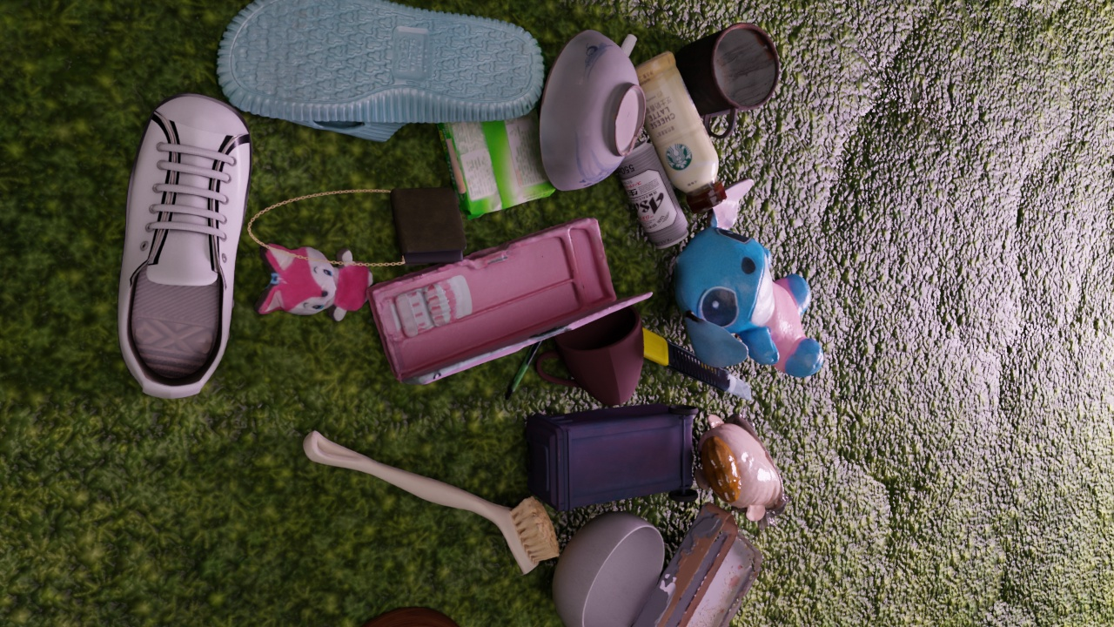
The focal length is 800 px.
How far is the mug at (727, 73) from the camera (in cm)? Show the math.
Endpoints: (689, 44), (729, 136)
Real span ~ 10.4 cm
Apparent span = sqrt((729 - 689)**2 + (136 - 44)**2) = 100 px
Distance from the camera = focal length * real span / apparent span = 800 * 10.4 / 100 = 83.2 cm
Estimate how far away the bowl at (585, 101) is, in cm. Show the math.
Endpoints: (593, 30), (585, 188)
Real span ~ 14.8 cm
Apparent span = sqrt((593 - 585)**2 + (188 - 30)**2) = 158 px
Distance from the camera = focal length * real span / apparent span = 800 * 14.8 / 158 = 74.9 cm
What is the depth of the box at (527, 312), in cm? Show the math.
Endpoints: (395, 376), (651, 292)
Real span ~ 24.2 cm
Apparent span = sqrt((651 - 395)**2 + (376 - 292)**2) = 269 px
Distance from the camera = focal length * real span / apparent span = 800 * 24.2 / 269 = 72.0 cm
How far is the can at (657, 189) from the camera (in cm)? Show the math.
Endpoints: (632, 151), (674, 245)
Real span ~ 10.6 cm
Apparent span = sqrt((674 - 632)**2 + (245 - 151)**2) = 103 px
Distance from the camera = focal length * real span / apparent span = 800 * 10.6 / 103 = 82.3 cm
